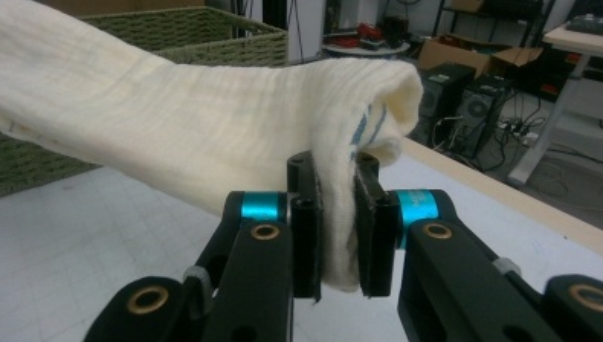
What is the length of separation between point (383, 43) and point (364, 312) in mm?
2930

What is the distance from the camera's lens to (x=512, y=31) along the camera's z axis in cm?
264.3

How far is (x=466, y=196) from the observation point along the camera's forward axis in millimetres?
376

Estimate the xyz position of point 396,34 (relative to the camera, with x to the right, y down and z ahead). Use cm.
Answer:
(87.2, -126.2, 305.4)

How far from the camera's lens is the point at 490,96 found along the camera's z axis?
1508 mm

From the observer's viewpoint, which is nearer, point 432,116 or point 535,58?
point 432,116

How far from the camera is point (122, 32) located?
0.56 metres

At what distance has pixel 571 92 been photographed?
1.46 metres

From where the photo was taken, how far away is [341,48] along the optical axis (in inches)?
111.30

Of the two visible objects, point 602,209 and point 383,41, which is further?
point 383,41

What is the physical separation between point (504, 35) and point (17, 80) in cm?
327.1

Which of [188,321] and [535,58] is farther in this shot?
[535,58]

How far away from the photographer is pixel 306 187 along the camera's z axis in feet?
0.29

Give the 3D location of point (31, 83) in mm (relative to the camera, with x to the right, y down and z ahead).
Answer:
(-156, -51, 187)

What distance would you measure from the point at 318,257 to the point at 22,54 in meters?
0.22

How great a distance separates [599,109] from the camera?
143.2cm

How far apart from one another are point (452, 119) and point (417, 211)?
1.75m

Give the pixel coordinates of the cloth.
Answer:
(164,115)
